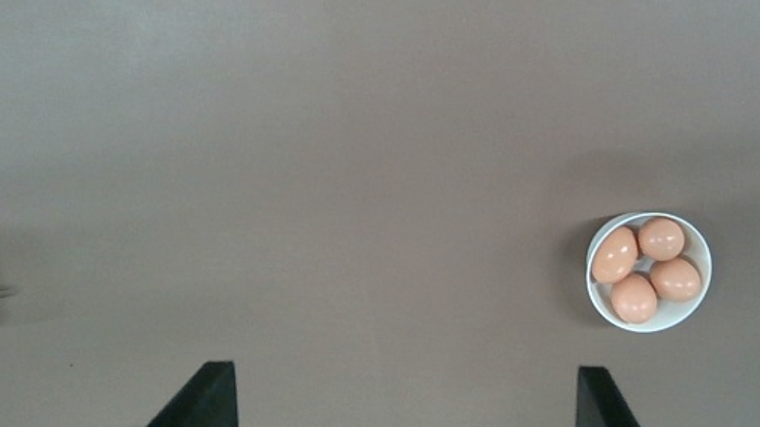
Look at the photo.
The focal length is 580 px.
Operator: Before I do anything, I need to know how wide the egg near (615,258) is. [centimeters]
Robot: 5.4
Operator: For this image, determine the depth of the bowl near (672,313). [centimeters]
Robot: 55.6
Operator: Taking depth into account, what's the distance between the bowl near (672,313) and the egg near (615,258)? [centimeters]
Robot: 8.4
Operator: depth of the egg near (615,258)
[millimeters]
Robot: 539
